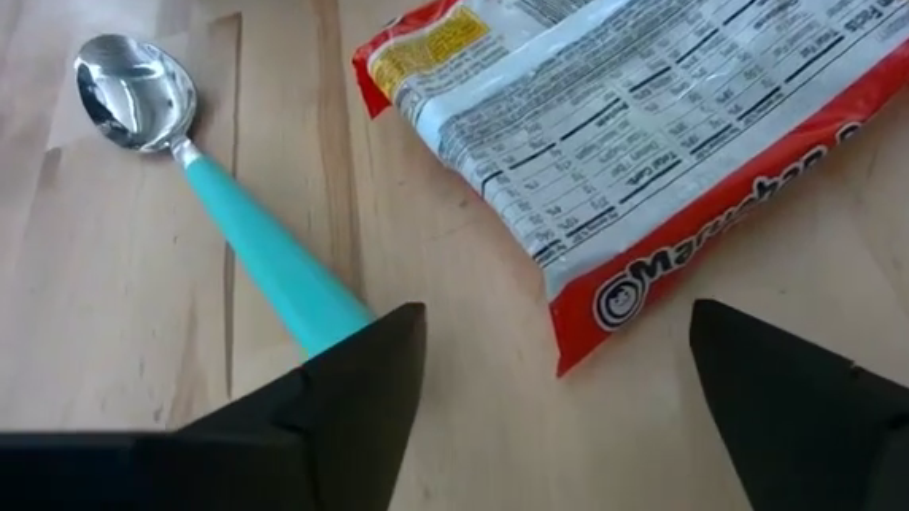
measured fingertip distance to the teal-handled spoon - 0.18 meters
